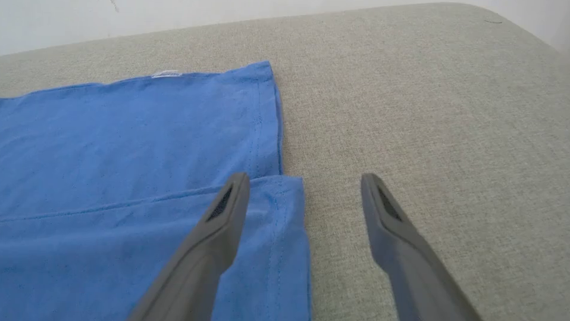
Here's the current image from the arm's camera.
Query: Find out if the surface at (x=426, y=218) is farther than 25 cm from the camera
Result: No
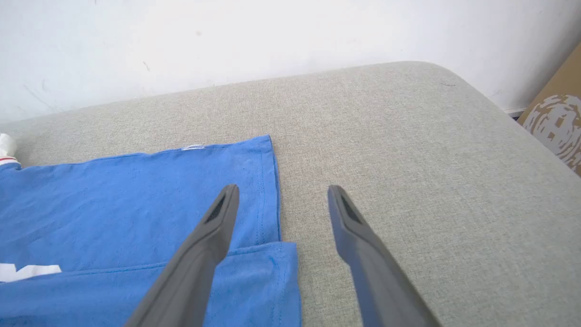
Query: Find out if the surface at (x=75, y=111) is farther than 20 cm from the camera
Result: Yes
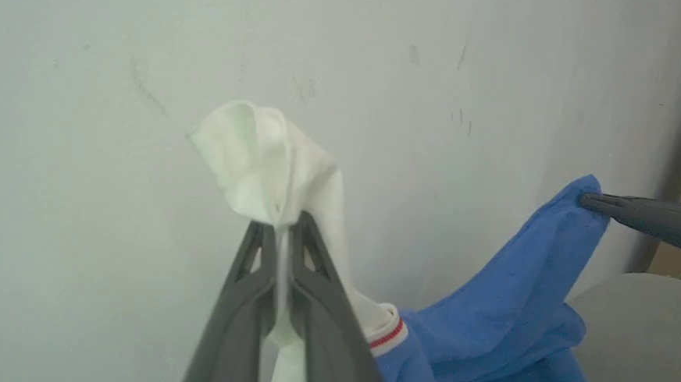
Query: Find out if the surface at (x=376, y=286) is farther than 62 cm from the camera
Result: No
